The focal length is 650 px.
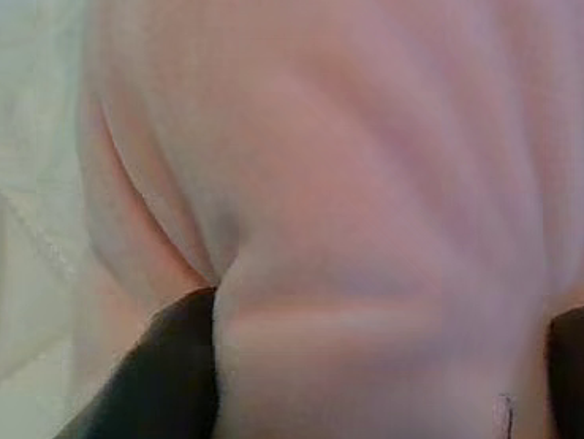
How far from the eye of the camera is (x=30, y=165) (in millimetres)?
181

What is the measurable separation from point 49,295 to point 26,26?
0.10 meters

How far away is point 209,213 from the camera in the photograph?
8.4cm

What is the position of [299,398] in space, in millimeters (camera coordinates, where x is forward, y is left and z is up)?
(70, -1, -20)

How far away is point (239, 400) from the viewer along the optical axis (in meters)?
0.07

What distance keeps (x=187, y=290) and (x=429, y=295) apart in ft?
0.15

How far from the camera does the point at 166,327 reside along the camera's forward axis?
0.08m

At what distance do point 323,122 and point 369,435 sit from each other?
36 mm

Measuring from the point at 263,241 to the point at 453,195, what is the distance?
24 mm

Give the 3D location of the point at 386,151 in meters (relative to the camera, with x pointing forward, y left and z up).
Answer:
(0.076, -0.011, 0.008)

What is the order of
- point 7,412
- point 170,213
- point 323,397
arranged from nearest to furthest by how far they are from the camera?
point 323,397
point 170,213
point 7,412

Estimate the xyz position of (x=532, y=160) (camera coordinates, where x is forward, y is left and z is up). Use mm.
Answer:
(86, -33, 8)

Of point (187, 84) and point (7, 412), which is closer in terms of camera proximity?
point (187, 84)

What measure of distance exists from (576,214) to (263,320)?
0.05 m

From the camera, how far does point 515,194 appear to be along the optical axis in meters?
0.08

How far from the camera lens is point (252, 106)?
3.12 inches

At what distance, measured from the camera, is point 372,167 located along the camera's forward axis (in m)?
0.07

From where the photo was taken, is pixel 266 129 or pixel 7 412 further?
pixel 7 412

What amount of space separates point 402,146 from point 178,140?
30mm

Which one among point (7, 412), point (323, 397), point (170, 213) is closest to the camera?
point (323, 397)

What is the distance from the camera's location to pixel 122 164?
0.12 m

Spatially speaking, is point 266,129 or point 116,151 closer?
point 266,129

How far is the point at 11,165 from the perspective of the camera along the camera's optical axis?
182 mm
